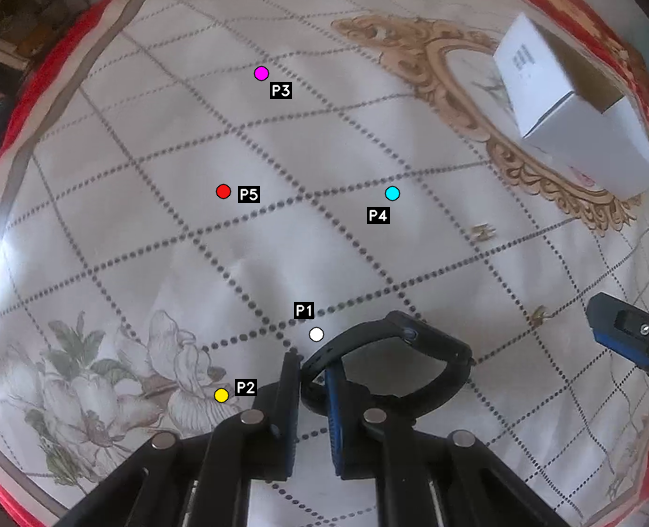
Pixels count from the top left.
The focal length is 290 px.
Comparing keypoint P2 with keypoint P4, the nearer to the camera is keypoint P2.
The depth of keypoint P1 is 14 cm.
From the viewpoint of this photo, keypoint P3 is 17 cm away.
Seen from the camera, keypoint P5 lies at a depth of 15 cm.
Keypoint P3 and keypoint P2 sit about 21 cm from each other.
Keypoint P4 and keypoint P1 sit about 9 cm from each other.
